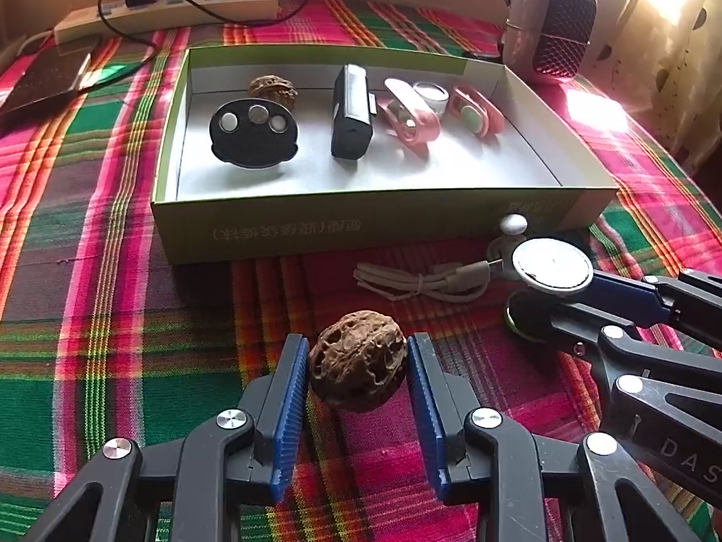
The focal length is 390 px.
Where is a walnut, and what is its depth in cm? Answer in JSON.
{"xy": [357, 361], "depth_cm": 10.3}
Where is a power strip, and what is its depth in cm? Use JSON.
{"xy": [167, 10], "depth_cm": 30.9}
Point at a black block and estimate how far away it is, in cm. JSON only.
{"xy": [352, 121], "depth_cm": 19.1}
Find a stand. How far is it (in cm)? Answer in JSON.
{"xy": [551, 269], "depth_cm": 13.5}
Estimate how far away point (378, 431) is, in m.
0.12
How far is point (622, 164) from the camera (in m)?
0.29
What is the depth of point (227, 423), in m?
0.07
